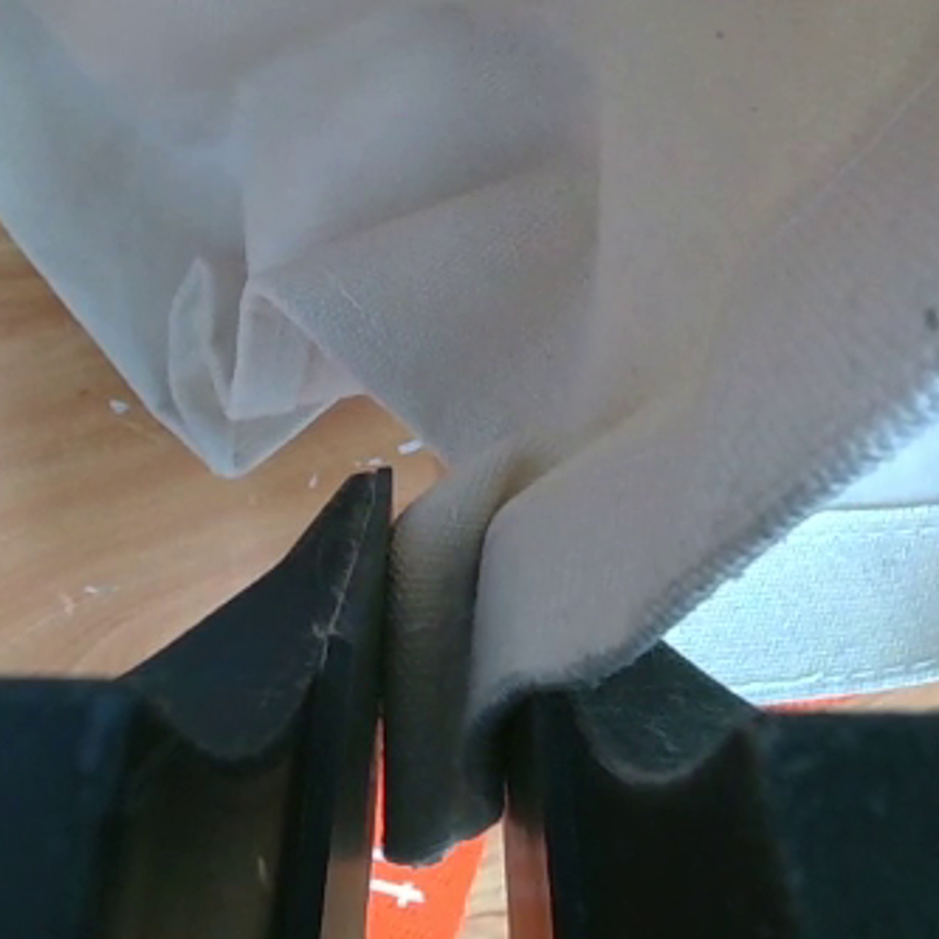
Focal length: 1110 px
1. Left or right: where is the canvas bag seen at (658, 142) relative to the jaws?
(a) left (b) right
(b) right
